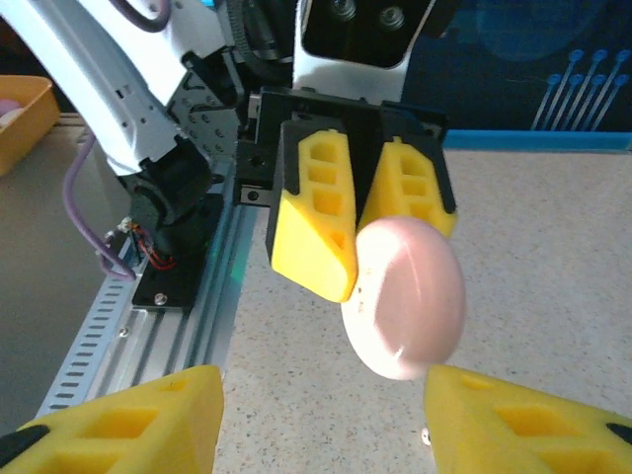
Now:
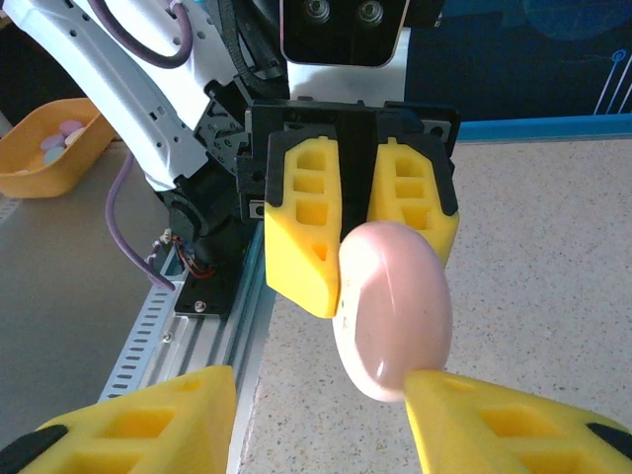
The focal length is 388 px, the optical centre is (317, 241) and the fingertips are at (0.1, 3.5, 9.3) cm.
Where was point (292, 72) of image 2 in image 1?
[299, 62]
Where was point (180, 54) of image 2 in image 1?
[160, 19]
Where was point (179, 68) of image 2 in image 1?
[157, 34]
